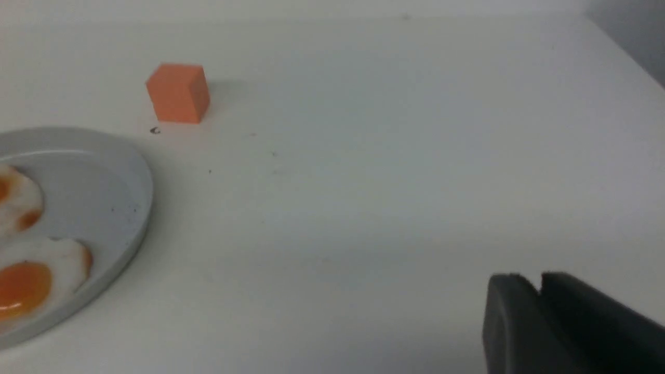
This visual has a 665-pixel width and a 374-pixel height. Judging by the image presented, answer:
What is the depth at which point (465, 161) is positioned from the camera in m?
0.347

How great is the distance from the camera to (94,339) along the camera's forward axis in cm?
24.2

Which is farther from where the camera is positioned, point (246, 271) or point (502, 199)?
point (502, 199)

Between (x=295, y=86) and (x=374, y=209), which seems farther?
(x=295, y=86)

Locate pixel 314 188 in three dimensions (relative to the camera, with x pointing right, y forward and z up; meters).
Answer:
(-0.019, 0.327, 0.005)

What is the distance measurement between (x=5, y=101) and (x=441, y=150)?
1.223 ft

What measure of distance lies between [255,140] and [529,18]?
0.362m

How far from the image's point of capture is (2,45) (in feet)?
1.592

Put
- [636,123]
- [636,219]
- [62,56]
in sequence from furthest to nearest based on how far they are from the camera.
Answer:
[62,56], [636,123], [636,219]

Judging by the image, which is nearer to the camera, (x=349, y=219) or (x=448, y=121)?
(x=349, y=219)

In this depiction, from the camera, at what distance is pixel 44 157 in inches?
13.58

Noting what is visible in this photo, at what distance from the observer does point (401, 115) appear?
39.2cm

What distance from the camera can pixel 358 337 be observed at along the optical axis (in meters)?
0.243

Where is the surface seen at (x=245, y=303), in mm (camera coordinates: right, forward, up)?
(-53, 258, -59)

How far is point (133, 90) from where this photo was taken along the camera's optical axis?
1.380ft

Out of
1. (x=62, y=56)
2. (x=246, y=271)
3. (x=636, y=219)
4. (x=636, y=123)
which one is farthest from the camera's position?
(x=62, y=56)

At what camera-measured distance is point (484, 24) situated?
1.727ft

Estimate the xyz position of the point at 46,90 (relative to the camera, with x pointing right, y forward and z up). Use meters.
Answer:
(-0.263, 0.421, 0.094)

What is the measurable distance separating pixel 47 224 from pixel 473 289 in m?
0.264

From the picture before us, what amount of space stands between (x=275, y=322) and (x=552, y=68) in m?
0.361

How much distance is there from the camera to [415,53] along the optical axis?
47.5 centimetres

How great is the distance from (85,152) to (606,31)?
56.4 cm

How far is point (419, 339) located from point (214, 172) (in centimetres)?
18.6
